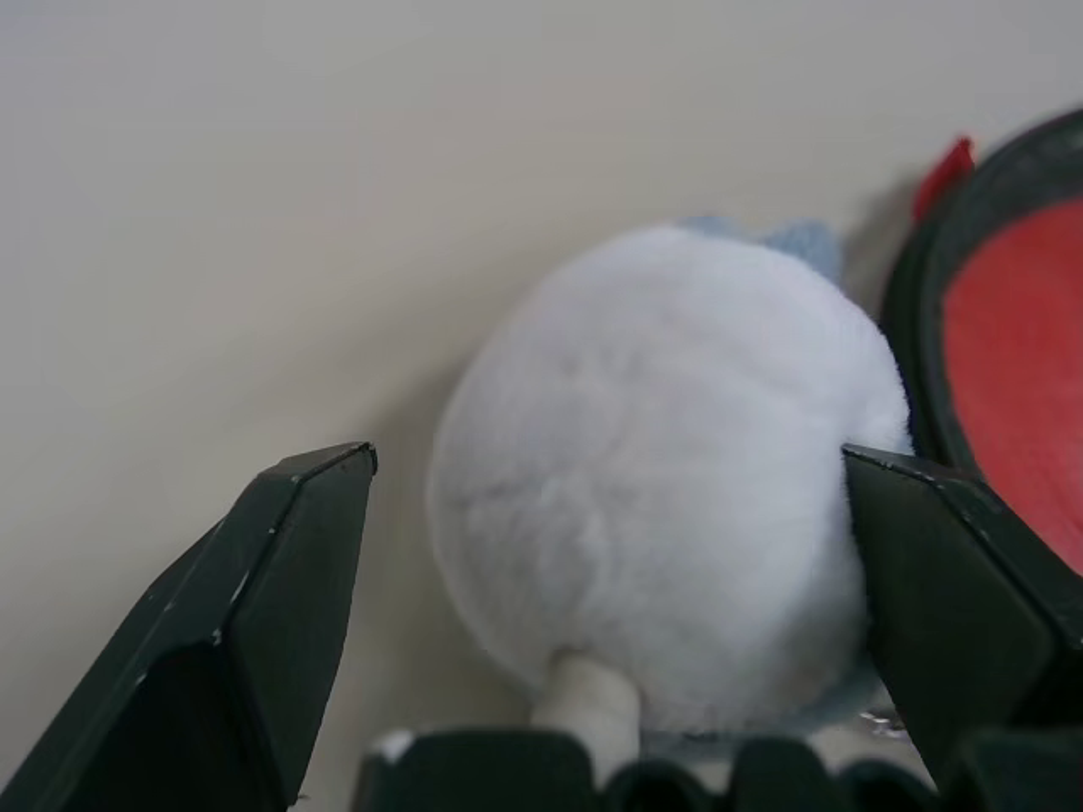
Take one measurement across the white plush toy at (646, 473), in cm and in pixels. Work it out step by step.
True span ≈ 5.8 cm
Edge pixels: (430, 457), (845, 488)
Apparent span = √((845 − 430)² + (488 − 457)²) = 416 px
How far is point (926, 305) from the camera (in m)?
0.13
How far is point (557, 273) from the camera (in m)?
0.10
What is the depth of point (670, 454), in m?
0.08
